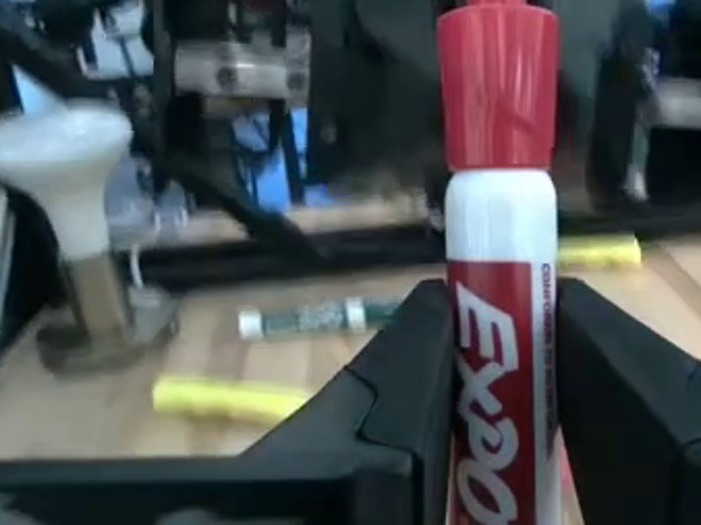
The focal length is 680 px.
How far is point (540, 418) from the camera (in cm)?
9.4
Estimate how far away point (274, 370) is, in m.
0.462
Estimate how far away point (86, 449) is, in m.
0.398
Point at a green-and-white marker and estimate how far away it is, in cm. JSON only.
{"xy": [349, 316], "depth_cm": 50.3}
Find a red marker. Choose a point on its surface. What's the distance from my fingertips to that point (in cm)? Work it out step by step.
Where the fingertips would meet: at (514, 314), depth ≈ 10.9 cm
Red marker: at (500, 32), depth ≈ 9.4 cm
Ahead = object depth - fingertip depth = 9.4 - 10.9 = -1.5 cm
Right of the fingertips ≈ -0.3 cm
Down from the fingertips ≈ -4.2 cm
Total distance = √(ahead² + right² + down²) = √((-1.5)² + (-0.3)² + (-4.2)²) = 4.5 cm
